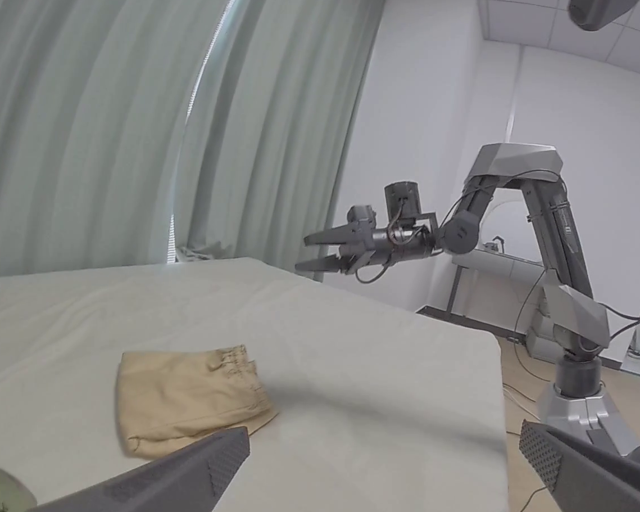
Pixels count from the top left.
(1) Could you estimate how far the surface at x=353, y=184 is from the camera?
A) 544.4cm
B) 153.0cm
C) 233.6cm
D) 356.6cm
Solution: C
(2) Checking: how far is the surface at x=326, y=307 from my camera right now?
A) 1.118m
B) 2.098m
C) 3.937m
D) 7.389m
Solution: A
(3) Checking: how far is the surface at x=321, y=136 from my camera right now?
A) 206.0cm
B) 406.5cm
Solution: A
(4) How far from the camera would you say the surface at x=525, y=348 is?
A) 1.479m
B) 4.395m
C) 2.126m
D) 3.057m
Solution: C
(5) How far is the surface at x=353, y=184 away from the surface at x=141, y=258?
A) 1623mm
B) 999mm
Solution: A
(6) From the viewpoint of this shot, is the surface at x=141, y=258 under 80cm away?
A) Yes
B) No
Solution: B
